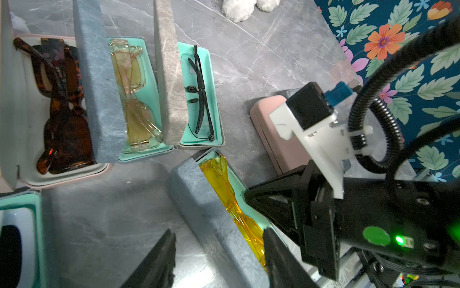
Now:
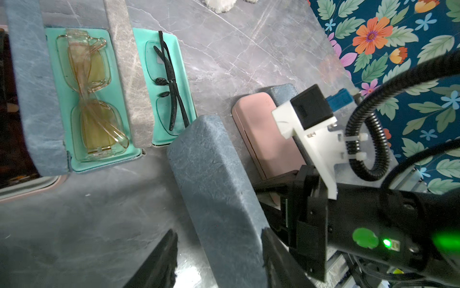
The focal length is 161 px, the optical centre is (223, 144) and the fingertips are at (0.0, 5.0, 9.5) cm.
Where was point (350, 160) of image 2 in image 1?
[356, 155]
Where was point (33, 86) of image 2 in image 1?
[103, 86]
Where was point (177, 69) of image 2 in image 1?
[206, 78]
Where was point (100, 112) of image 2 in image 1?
[139, 111]
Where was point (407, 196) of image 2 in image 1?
[422, 189]
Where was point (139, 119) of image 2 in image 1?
[176, 118]
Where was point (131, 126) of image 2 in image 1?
[166, 123]
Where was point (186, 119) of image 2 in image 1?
[210, 122]
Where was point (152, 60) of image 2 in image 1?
[186, 70]
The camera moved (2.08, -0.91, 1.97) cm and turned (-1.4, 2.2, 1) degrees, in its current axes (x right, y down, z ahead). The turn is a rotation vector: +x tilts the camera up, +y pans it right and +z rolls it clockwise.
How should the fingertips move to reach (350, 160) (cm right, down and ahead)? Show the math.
Same point in image 1: (356, 155)
Lens distortion: small
With the camera's turn undone = (356, 155) rotated by (1.4, -2.2, -1) degrees = (346, 149)
Shift in y = 149 - 160 = -11 px
Pixels from centre = 149 - 144 = 5 px
Depth = (focal length × move down - pixels from centre × move ahead) / shift = (161 × (-0.91) - 5 × 1.97) / (-11) = (-146.51 - 9.85) / (-11) = -156.36 / (-11) = 14.2 cm
Right of the camera ≈ 11.3 cm
Down from the camera ≈ 1.3 cm
Offset = (right, down, depth) - fingertips = (11.3, 1.3, 14.2) - (0.0, 5.0, 9.5) = (11.3, -3.7, 4.7) cm
Would closing now pinch that exact spot? no
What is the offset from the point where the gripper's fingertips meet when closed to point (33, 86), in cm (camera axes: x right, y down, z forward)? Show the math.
Same point in image 1: (103, 86)
Lens distortion: small
With the camera's turn undone = (103, 86) rotated by (1.4, -2.2, -1) degrees = (91, 82)
Shift in x = 91 - 33 = 58 px
Pixels from centre = 91 - 223 = -132 px
Depth = (focal length × move right - pixels from centre × move ahead) / shift = (161 × 2.08 - (-132) × 1.97) / 58 = (334.88 - (-260.04)) / 58 = 594.92 / 58 = 10.3 cm
Right of the camera ≈ -12.2 cm
Down from the camera ≈ -3.5 cm
Offset = (right, down, depth) - fingertips = (-12.2, -3.5, 10.3) - (0.0, 5.0, 9.5) = (-12.2, -8.5, 0.8) cm
Would closing now pinch that exact spot? no
